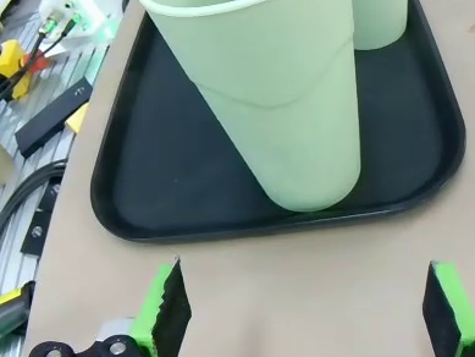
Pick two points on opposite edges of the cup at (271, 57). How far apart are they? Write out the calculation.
Actual size ≈ 7.2 cm
Edge pixels: (181, 64), (352, 52)
Size in pixels = √((352 − 181)² + (64 − 52)²) = 171 px
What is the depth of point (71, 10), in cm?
67.4
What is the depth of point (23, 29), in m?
0.82
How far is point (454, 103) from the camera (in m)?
0.28
